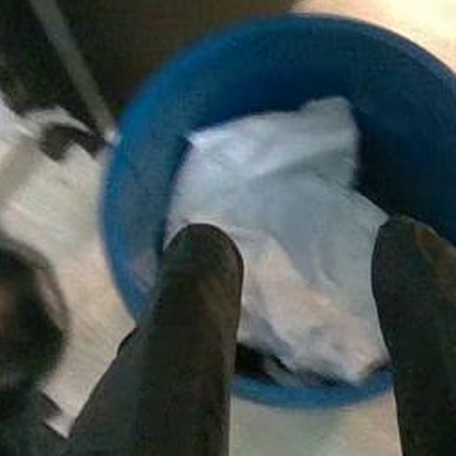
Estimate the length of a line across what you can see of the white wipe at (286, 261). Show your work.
Physical span: about 23.1 cm
Edge pixels: (244, 117), (321, 375)
Span in the image = sqrt((321 - 244)^2 + (375 - 117)^2) = 269 px
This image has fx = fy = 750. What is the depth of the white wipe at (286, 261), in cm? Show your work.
Depth = focal length * physical span / span in the image = 750 * 23.1 / 269 = 64.4 cm
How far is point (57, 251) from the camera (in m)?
0.825
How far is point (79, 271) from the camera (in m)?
0.815
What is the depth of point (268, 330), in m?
0.626
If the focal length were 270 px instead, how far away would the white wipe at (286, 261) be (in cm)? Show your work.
Depth = focal length * physical span / span in the image = 270 * 23.1 / 269 = 23.2 cm
